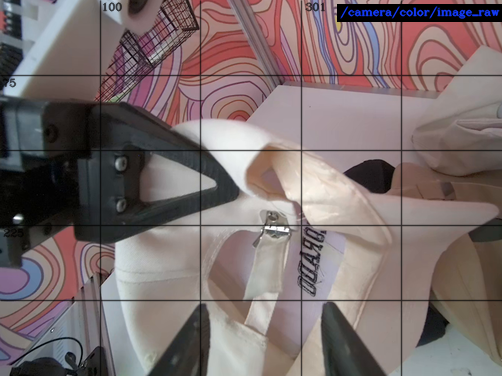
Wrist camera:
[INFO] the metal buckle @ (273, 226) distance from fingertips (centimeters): 6.3
